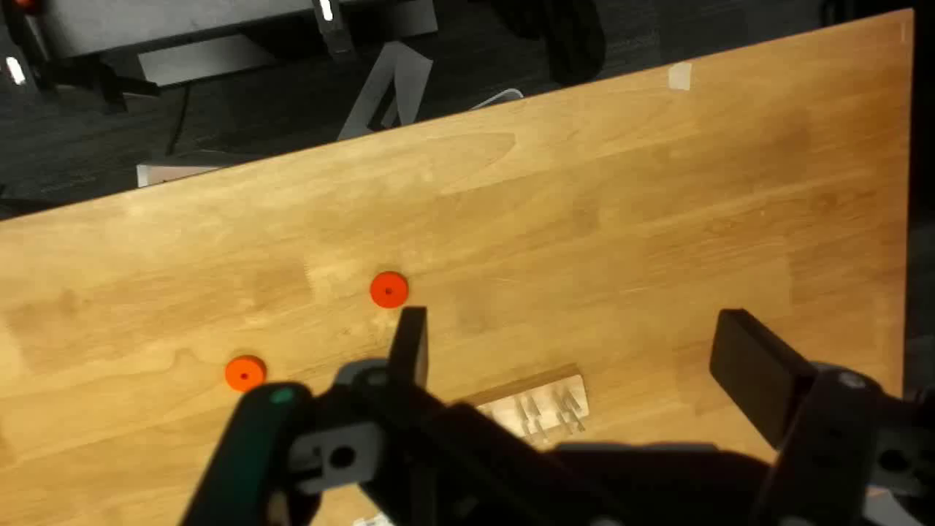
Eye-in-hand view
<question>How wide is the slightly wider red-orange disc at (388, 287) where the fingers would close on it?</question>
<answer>The slightly wider red-orange disc at (388, 287) is roughly 3.6 cm across.</answer>
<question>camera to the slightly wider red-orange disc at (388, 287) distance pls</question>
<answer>The estimated depth of the slightly wider red-orange disc at (388, 287) from the camera is 52.3 cm.</answer>
